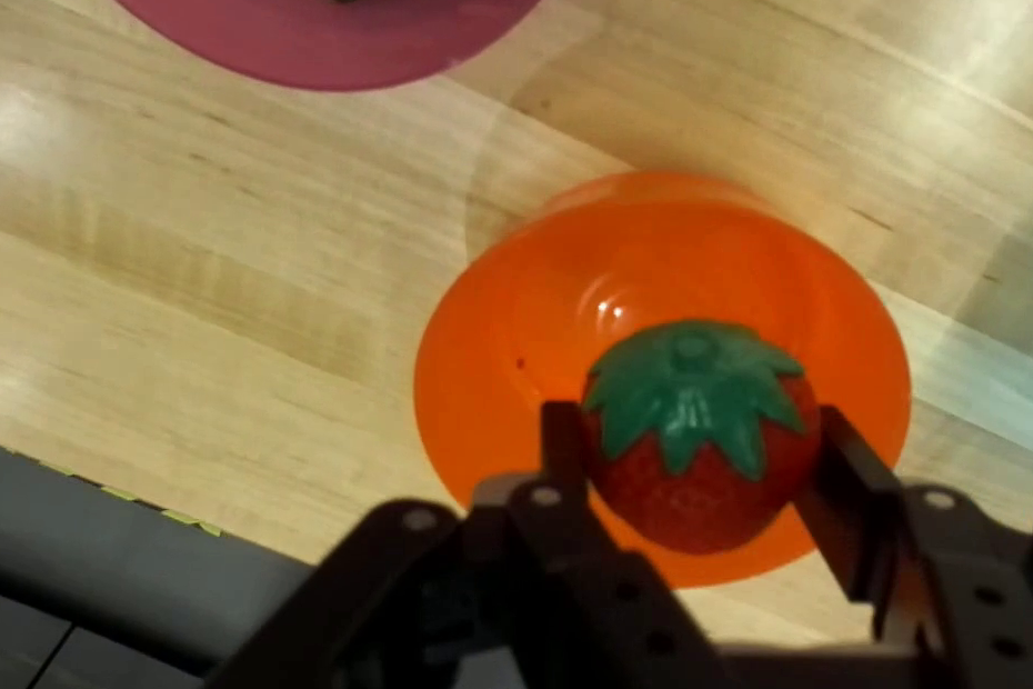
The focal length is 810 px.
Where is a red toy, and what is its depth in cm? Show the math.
Pixel: (702, 449)
Edges: (700, 319), (700, 553)
Size in pixels = 553 − 319 = 234 px
Actual size ≈ 4.2 cm
Distance from the camera = focal length × actual size / size in pixels = 810 × 4.2 / 234 = 14.5 cm
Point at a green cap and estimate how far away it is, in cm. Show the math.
Pixel: (693, 380)
Edges: (588, 391), (795, 404)
Size in pixels = √((795 − 588)² + (404 − 391)²) = 207 px
Actual size ≈ 3.6 cm
Distance from the camera = focal length × actual size / size in pixels = 810 × 3.6 / 207 = 14.1 cm
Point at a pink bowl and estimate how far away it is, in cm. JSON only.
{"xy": [413, 52], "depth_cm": 17.4}
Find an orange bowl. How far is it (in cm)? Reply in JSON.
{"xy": [491, 380], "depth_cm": 24.3}
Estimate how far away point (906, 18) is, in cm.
19.1
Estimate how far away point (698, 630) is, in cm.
8.9
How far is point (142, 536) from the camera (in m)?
1.793
